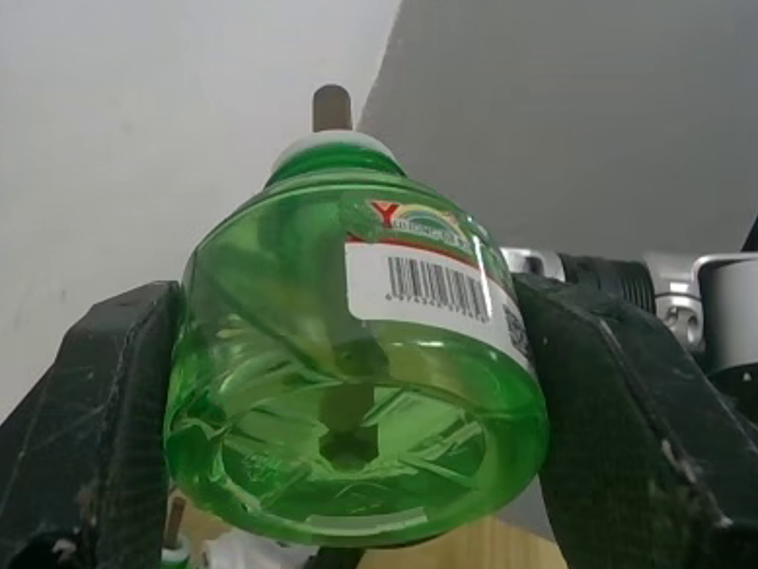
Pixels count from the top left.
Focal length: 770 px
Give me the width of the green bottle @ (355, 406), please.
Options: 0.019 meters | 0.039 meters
0.039 meters
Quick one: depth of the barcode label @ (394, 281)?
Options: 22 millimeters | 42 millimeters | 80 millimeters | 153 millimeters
80 millimeters
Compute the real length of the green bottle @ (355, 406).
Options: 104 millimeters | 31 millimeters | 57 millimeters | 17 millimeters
57 millimeters
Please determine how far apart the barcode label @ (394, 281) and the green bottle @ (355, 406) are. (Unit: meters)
0.014 meters
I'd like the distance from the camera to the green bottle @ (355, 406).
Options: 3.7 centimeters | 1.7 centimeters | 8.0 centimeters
8.0 centimeters
